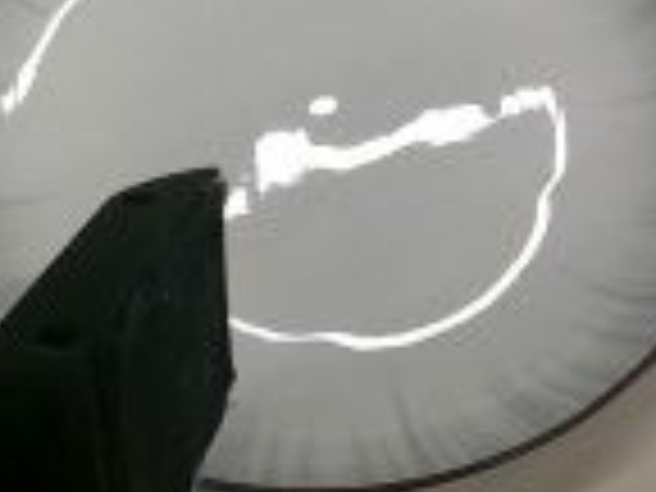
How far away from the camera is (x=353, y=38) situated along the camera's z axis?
234mm

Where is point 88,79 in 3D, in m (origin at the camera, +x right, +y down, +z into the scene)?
(-0.053, -0.037, 0.229)

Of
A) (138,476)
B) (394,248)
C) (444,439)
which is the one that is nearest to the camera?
(138,476)

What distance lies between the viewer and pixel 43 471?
0.075 m

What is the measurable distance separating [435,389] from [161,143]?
0.267ft

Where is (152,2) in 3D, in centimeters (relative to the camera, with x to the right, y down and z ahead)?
(-4.0, -5.7, 23.7)

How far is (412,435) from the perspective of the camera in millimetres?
189

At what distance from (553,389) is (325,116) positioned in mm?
83

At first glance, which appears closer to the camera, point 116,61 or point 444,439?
point 444,439

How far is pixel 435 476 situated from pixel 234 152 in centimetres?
8.8

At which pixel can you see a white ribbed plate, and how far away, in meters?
[307,84], 0.230 meters

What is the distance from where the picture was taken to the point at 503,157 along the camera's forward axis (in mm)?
223

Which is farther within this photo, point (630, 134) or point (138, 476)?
point (630, 134)

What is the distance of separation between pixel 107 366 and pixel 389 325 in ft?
0.447

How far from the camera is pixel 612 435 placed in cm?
20.1

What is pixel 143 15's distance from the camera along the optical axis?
235mm

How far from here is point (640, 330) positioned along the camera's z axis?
7.34 inches

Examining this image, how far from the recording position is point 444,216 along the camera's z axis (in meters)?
0.218
